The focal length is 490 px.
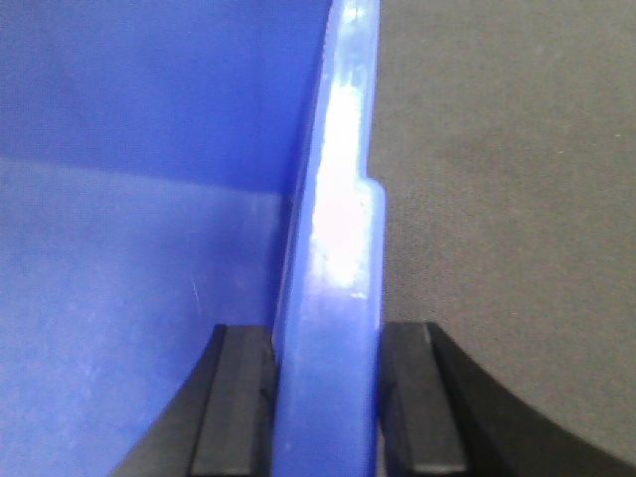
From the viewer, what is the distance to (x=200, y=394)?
88 millimetres

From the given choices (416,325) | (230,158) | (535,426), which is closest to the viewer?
(535,426)

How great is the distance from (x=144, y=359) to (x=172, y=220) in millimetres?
92

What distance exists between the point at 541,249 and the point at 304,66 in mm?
224

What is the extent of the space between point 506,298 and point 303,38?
22.1 cm

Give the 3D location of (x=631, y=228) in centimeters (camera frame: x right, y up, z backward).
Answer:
(23.4, -0.4, -36.7)

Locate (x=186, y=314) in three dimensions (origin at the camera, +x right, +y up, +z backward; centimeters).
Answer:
(-7.7, -5.5, -29.4)

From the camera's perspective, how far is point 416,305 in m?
0.329

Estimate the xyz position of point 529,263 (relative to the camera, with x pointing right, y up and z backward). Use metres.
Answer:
(0.150, -0.029, -0.348)

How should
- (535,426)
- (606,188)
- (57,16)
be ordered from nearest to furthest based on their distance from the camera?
(535,426)
(57,16)
(606,188)

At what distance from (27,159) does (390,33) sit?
31.0 centimetres

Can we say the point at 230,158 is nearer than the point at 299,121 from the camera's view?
No

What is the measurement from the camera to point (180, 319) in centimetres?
29.3

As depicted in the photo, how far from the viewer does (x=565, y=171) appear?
385 millimetres

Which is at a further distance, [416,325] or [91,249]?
[91,249]

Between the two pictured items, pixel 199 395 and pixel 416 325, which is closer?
pixel 199 395

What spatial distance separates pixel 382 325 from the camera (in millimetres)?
110

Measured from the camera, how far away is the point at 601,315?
33.5cm

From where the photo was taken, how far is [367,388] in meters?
0.104

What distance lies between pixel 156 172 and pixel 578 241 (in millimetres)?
303

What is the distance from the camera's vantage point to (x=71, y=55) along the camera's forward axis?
0.247m

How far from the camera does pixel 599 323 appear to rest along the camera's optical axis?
13.08 inches

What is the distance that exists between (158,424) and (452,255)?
0.293 meters
